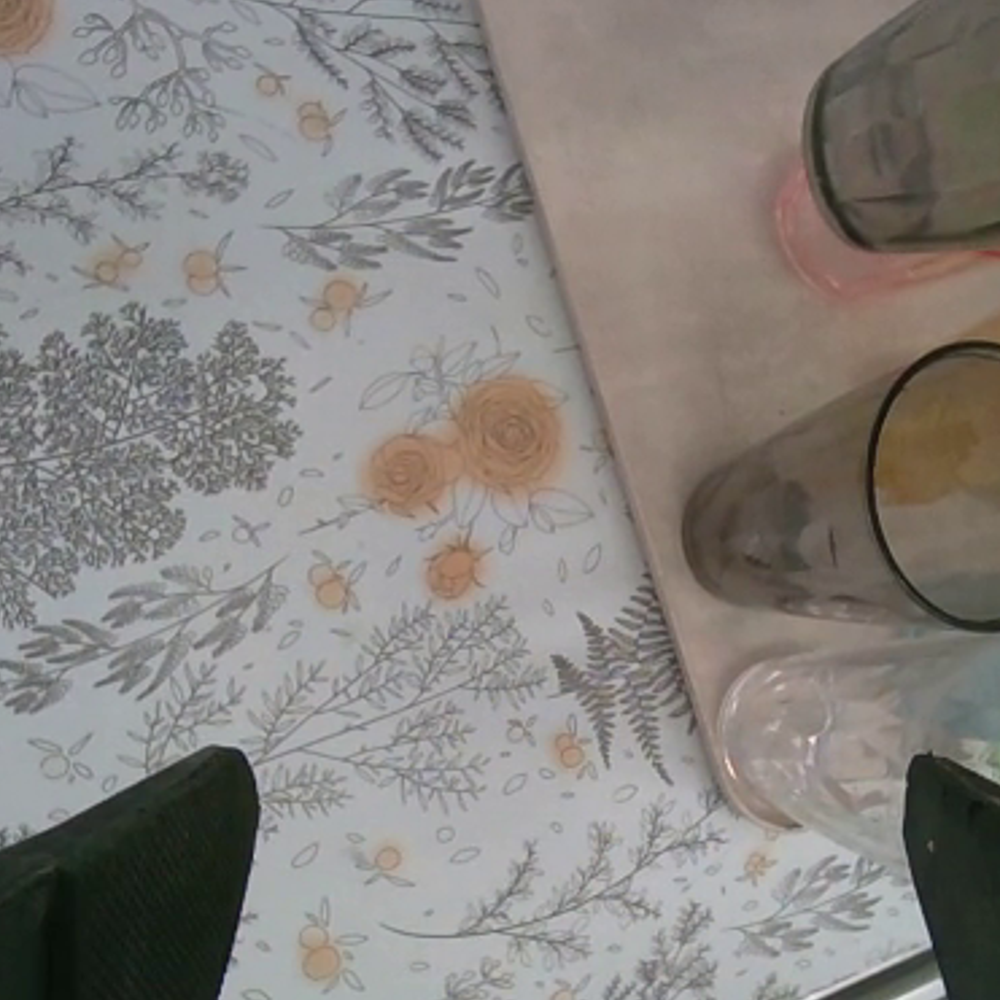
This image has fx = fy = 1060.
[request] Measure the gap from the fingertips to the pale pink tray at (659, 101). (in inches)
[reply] approx. 14.1 inches
